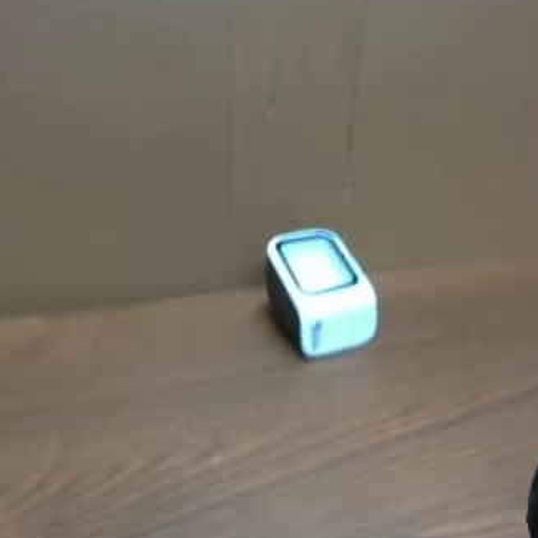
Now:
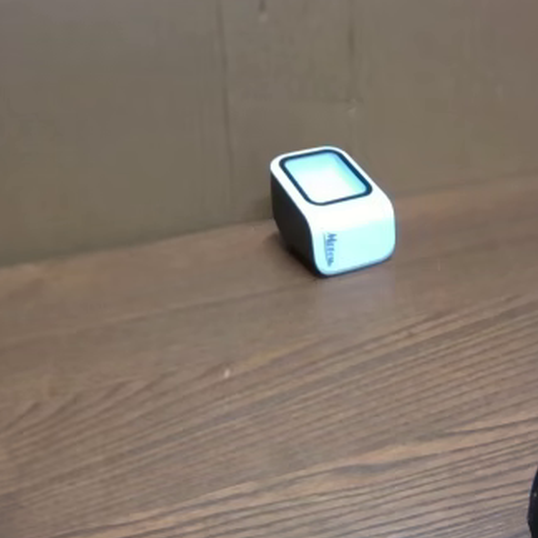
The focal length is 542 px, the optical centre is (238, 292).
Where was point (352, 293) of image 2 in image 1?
[333, 379]
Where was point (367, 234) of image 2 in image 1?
[351, 323]
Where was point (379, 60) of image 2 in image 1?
[374, 150]
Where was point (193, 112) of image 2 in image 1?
[198, 188]
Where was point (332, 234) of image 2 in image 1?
[319, 322]
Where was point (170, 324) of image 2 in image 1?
[166, 400]
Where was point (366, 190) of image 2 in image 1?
[352, 279]
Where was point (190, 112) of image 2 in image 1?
[195, 188]
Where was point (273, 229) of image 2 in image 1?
[264, 299]
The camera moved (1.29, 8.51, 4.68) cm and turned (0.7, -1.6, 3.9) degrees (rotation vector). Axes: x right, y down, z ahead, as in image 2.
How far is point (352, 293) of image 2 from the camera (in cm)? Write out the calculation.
Match in image 1: (333, 379)
Lens distortion: small
With the camera's turn undone = (333, 379) rotated by (-0.7, 1.6, -3.9) degrees = (355, 379)
Disparity in y = 379 - 293 = 86 px
Pixels from centre = 379 - 292 = 87 px
Depth = (focal length × move down - pixels from centre × move ahead) / disparity = (542 × 8.51 - 87 × 4.68) / 86 = (4612.42 - 407.16) / 86 = 4205.26 / 86 = 48.9 cm
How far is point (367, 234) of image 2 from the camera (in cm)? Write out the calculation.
Match in image 1: (351, 323)
Lens distortion: small
With the camera's turn undone = (351, 323) rotated by (-0.7, 1.6, -3.9) degrees = (369, 322)
Disparity in y = 322 - 234 = 88 px
Pixels from centre = 322 - 292 = 30 px
Depth = (focal length × move down - pixels from centre × move ahead) / disparity = (542 × 8.51 - 30 × 4.68) / 88 = (4612.42 - 140.4) / 88 = 4472.02 / 88 = 50.8 cm
